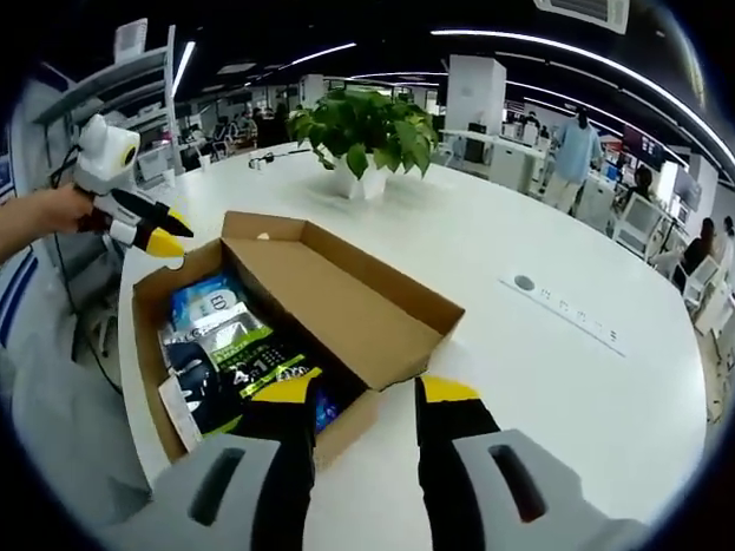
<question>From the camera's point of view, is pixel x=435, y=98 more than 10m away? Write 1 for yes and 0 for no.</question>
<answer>0</answer>
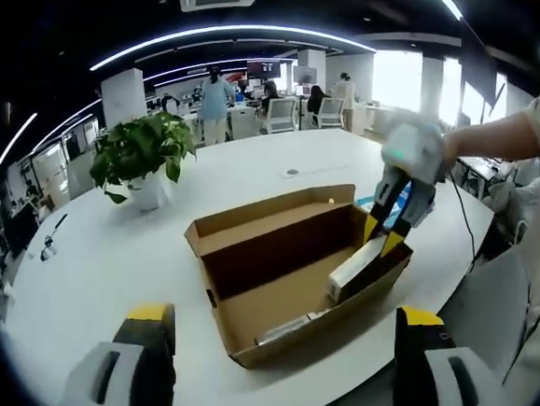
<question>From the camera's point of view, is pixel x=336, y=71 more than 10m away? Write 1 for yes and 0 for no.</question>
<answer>0</answer>
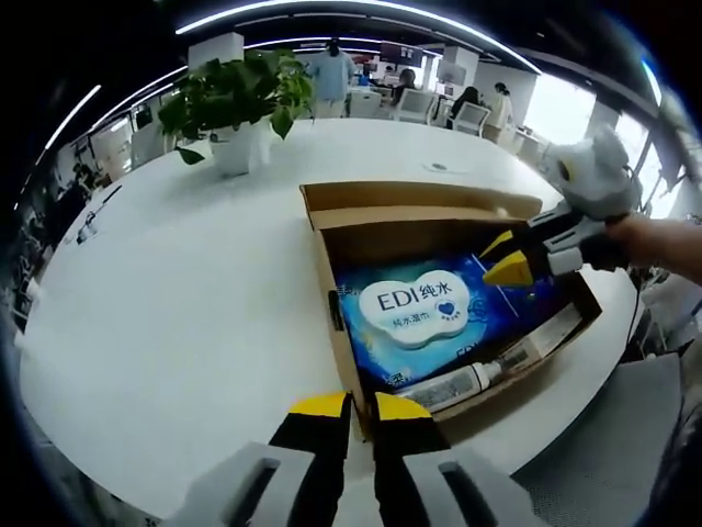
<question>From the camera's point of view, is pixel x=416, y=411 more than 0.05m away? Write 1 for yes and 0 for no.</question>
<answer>1</answer>
